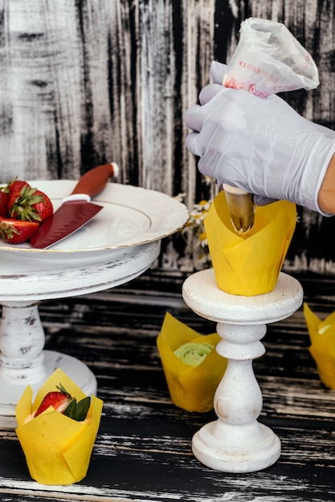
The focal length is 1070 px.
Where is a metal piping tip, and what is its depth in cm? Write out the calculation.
Pixel: (240, 208)
Endpoints: (233, 187), (247, 232)
Apparent size = sqrt((247 - 233)^2 + (232 - 187)^2) = 47 px
Actual size: about 4.3 cm
Distance = focal length * actual size / apparent size = 1070 * 4.3 / 47 = 97.9 cm
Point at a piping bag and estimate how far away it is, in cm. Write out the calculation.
Pixel: (264, 78)
Endpoints: (237, 231), (277, 22)
Apparent size = sqrt((277 - 237)^2 + (231 - 22)^2) = 213 px
Actual size: about 18.5 cm
Distance = focal length * actual size / apparent size = 1070 * 18.5 / 213 = 92.9 cm
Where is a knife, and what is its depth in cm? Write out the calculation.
Pixel: (75, 208)
Endpoints: (38, 248), (114, 162)
Apparent size = sqrt((114 - 38)^2 + (248 - 162)^2) = 115 px
Actual size: about 12.1 cm
Distance = focal length * actual size / apparent size = 1070 * 12.1 / 115 = 112.6 cm
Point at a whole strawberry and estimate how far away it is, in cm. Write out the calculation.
Pixel: (29, 204)
Endpoints: (8, 199), (53, 211)
Apparent size = sqrt((53 - 8)^2 + (211 - 199)^2) = 47 px
Actual size: about 4.8 cm
Distance = focal length * actual size / apparent size = 1070 * 4.8 / 47 = 109.3 cm
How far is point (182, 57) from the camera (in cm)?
130.8
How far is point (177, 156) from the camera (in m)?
1.34
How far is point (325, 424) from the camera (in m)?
1.09
